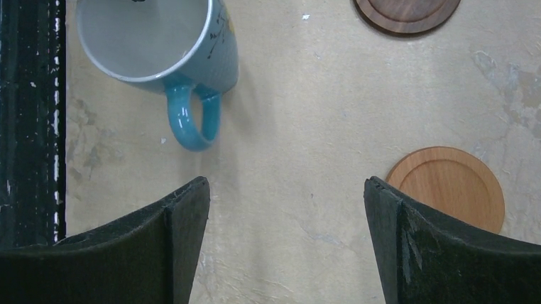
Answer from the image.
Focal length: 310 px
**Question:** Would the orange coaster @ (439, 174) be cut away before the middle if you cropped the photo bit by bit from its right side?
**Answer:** Yes

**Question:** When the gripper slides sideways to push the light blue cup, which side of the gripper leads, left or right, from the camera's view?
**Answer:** Left

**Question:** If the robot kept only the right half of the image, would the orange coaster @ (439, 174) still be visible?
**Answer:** Yes

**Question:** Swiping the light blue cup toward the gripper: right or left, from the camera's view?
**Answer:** Right

